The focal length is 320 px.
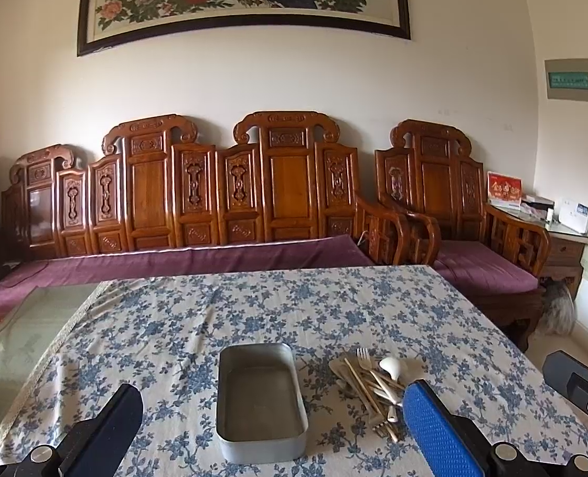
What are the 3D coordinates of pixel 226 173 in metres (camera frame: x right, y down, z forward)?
(-0.324, -0.326, 1.539)

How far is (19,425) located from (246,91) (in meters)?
1.597

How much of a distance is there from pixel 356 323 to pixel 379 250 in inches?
25.69

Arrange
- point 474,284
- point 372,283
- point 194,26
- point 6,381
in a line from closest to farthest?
point 6,381
point 372,283
point 474,284
point 194,26

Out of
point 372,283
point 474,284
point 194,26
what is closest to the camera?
point 372,283

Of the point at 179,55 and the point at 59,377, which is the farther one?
the point at 179,55

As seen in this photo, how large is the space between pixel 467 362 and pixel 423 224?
71.6cm

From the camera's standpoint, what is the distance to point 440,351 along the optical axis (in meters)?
0.584

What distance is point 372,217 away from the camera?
4.488 feet

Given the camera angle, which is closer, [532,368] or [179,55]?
[532,368]

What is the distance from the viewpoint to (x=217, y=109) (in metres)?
1.515

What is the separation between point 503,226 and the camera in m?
1.494

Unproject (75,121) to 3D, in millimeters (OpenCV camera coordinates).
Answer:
(-1169, -708, 1408)

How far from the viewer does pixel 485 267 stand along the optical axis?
123.8cm

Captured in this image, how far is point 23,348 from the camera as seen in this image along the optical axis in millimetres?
535

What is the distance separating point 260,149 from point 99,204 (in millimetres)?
877

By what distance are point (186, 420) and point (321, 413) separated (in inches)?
8.33

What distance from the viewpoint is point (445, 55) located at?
5.002ft

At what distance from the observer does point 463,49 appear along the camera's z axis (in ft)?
4.981

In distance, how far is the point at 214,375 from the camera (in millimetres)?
517

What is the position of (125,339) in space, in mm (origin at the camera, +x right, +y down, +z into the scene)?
(-368, 210, 607)

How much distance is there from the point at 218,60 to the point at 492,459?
1.748m

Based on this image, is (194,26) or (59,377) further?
(194,26)
